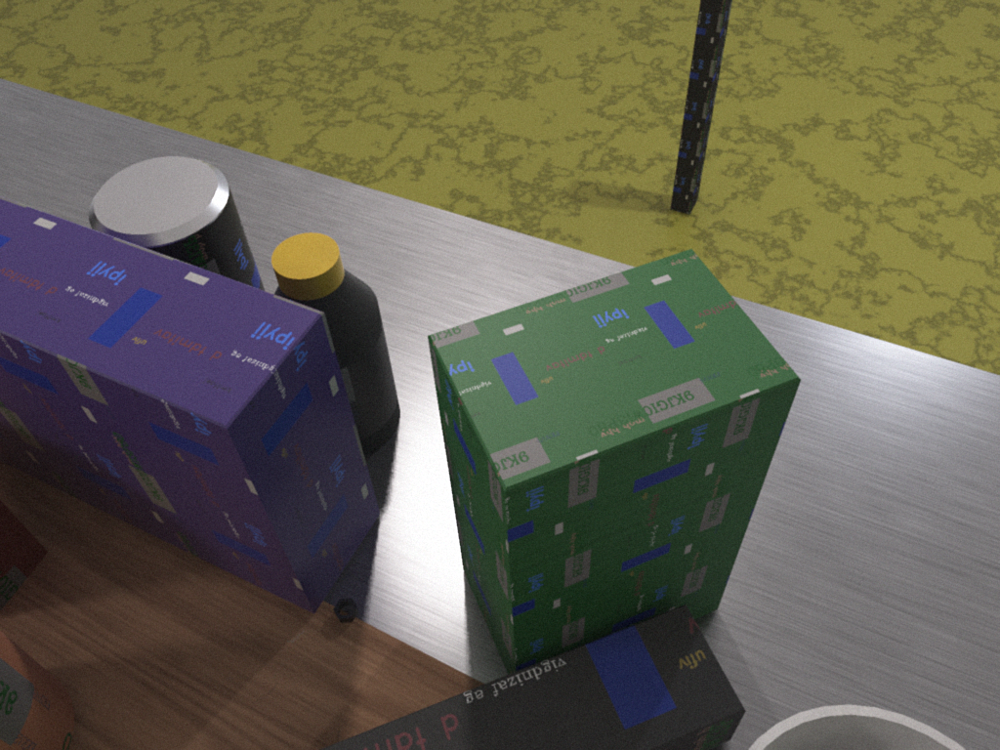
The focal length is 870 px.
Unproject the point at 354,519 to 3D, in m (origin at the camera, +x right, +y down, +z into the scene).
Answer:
(-0.069, 0.068, 0.411)

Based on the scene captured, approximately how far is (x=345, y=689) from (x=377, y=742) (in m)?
0.06

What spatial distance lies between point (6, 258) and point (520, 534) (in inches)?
9.38

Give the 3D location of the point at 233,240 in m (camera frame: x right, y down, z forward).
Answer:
(-0.131, -0.066, 0.429)

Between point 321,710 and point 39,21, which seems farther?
point 39,21

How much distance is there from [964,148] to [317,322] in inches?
84.25

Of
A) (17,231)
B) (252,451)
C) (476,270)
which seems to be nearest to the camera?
(252,451)

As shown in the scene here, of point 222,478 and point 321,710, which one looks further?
point 321,710

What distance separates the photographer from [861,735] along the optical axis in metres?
0.28

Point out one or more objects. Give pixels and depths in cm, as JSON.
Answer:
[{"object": "box", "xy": [606, 452], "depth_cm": 25.8}]

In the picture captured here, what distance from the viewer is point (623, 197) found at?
1.98 metres

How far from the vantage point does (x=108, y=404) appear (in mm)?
328

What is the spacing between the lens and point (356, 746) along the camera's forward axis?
0.33 meters

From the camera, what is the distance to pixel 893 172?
2.01 metres

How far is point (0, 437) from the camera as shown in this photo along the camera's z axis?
432mm

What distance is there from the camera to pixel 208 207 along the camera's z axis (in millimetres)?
409

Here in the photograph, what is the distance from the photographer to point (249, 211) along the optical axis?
59.5cm

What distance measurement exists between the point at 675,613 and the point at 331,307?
19.9cm
